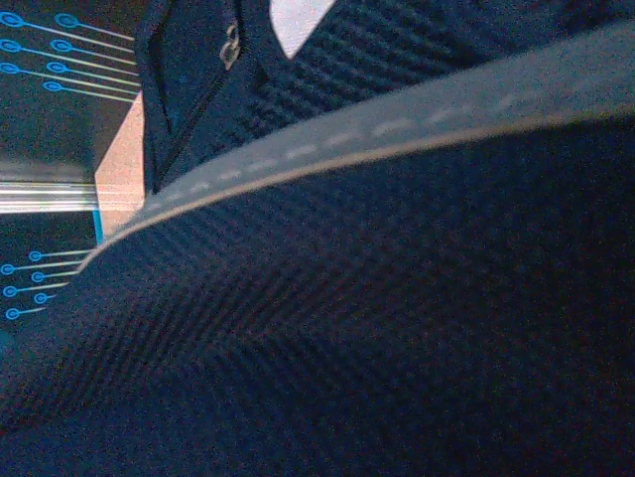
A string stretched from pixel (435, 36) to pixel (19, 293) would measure 77.6 centimeters.
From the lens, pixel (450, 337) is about 7.5 centimeters away.
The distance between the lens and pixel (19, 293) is 63.7 centimeters.
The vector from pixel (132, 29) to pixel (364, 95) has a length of 39.4 centimeters.
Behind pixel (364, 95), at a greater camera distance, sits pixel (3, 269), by 55.0 centimeters.
